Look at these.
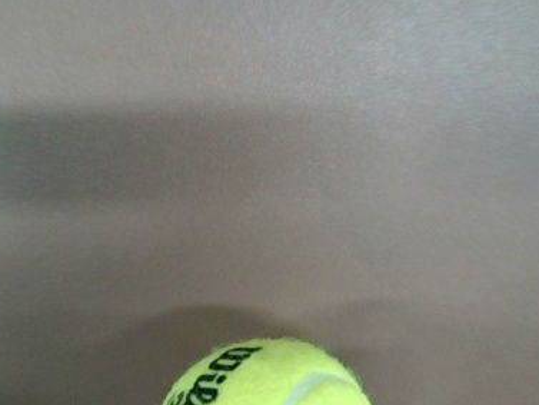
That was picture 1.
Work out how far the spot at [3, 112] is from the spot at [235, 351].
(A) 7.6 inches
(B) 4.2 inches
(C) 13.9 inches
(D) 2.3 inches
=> B
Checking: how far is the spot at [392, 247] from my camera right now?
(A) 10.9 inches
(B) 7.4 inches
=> B
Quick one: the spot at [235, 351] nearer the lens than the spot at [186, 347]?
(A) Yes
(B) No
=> A
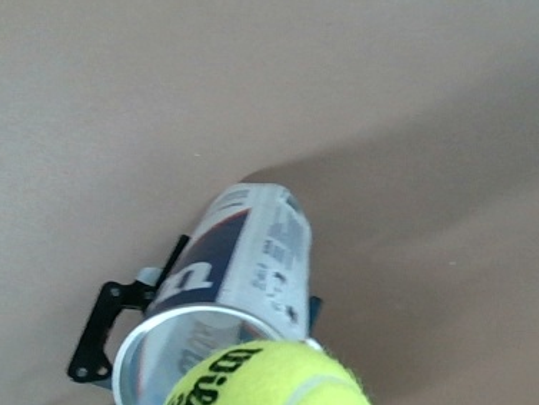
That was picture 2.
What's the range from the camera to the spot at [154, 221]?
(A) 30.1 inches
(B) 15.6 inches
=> B
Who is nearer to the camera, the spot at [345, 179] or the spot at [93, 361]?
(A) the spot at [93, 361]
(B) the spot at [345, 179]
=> A
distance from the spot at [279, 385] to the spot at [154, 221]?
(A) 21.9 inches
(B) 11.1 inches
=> B
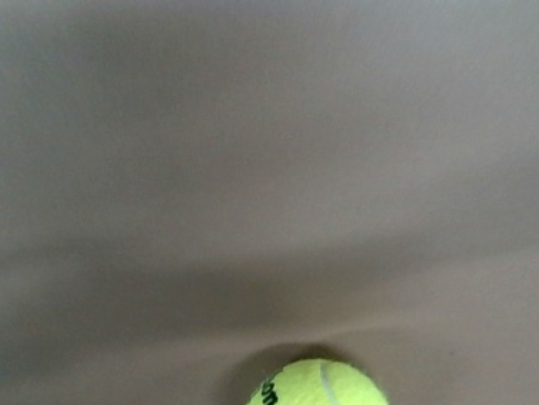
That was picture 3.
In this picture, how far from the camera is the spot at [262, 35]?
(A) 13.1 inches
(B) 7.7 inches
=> B
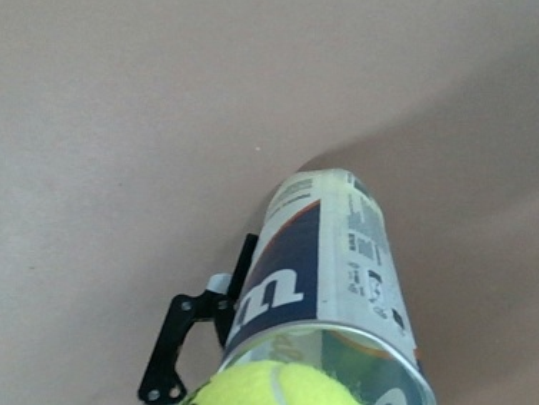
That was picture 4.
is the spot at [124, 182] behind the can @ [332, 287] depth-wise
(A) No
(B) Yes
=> B
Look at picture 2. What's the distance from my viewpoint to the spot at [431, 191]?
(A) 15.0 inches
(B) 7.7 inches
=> A
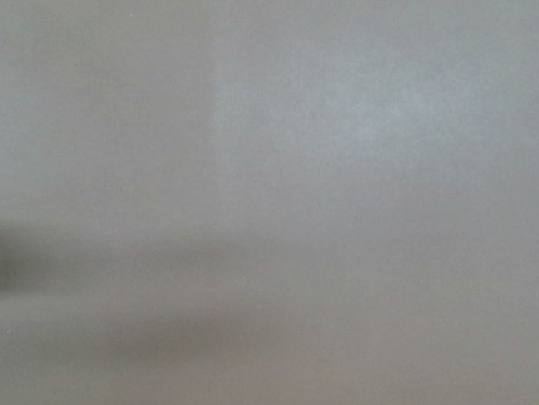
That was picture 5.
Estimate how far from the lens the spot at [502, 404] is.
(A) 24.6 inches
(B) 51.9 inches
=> A
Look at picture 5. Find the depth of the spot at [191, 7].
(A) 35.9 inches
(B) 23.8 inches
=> B
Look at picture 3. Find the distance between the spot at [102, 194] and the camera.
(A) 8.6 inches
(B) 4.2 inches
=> A
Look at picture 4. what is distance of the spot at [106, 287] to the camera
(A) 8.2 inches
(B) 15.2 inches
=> B
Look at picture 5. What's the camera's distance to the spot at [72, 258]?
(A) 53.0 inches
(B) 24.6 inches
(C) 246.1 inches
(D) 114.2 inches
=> B
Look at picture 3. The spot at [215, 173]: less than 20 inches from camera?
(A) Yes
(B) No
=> A
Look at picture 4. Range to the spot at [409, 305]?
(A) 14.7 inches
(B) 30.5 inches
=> A
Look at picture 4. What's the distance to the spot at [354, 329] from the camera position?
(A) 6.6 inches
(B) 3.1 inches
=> A
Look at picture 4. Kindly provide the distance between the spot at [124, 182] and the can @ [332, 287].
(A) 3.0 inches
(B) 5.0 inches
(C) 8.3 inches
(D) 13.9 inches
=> C
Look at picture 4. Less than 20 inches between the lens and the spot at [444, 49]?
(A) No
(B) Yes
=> B
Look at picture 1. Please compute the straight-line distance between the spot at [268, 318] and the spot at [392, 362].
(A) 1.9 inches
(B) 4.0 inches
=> A
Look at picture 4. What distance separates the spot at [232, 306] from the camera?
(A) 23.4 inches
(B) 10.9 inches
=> B
